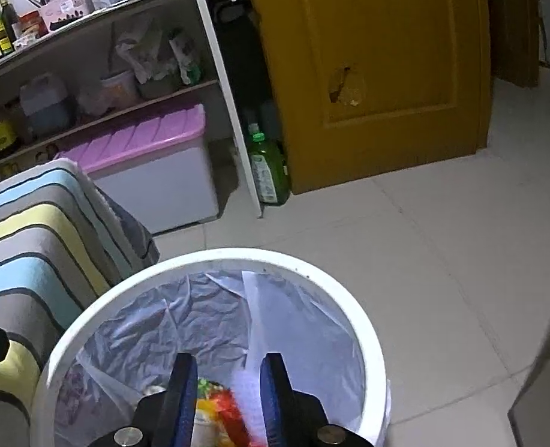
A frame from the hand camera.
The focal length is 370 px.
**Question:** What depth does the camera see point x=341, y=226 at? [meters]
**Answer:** 1.055

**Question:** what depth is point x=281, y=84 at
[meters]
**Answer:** 0.993

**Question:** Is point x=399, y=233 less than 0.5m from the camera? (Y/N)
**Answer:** N

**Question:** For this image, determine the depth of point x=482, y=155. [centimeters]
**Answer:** 129.4

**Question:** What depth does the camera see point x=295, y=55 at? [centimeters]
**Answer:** 95.7

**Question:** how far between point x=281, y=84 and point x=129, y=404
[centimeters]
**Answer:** 91.3

